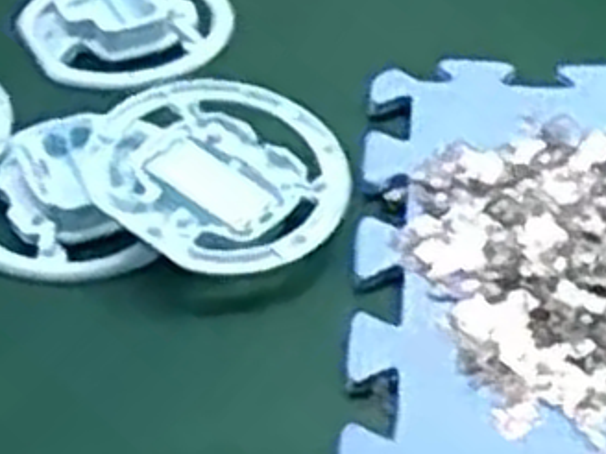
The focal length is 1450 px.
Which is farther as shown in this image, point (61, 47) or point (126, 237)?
point (61, 47)

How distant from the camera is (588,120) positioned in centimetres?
65.1

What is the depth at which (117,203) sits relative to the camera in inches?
24.09

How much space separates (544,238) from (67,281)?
0.202 meters

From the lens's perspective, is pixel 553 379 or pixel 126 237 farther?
pixel 126 237

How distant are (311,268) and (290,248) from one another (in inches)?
0.46

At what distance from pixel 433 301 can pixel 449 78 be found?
0.539 feet

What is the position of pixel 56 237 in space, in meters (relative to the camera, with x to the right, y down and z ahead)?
(-0.106, 0.004, 0.625)

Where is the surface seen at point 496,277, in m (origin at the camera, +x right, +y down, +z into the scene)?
(0.075, 0.020, 0.570)

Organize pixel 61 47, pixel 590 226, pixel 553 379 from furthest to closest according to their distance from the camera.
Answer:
pixel 61 47 > pixel 590 226 > pixel 553 379

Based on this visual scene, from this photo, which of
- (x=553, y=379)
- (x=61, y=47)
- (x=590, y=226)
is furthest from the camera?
(x=61, y=47)

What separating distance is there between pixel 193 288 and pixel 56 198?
8.1 centimetres

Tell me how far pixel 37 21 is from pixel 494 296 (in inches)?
12.85

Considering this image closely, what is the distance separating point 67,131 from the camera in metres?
0.663

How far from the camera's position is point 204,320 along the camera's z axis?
58.5 cm

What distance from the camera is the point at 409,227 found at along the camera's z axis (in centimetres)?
60.1

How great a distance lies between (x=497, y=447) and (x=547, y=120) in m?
0.187

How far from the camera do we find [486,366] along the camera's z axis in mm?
537

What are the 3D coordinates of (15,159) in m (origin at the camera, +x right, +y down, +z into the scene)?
(-0.129, -0.030, 0.650)

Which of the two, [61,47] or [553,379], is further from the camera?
[61,47]

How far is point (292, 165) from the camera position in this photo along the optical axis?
640 millimetres

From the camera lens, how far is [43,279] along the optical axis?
0.625 meters

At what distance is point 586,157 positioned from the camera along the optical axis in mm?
626
